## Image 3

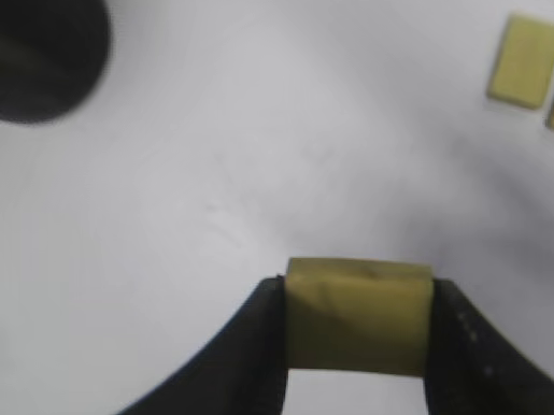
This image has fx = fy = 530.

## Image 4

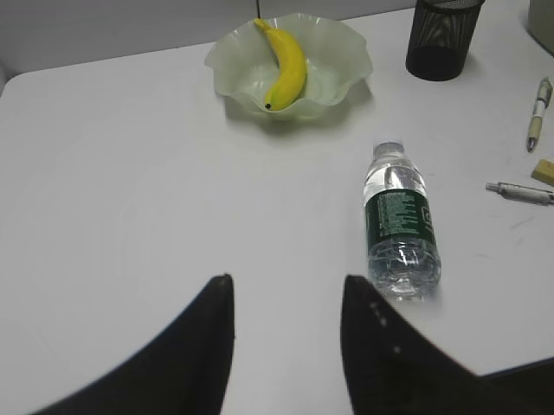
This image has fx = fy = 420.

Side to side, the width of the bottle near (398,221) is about 6 centimeters.
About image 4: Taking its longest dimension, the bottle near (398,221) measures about 16 centimeters.
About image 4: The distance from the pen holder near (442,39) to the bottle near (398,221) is 30 centimeters.
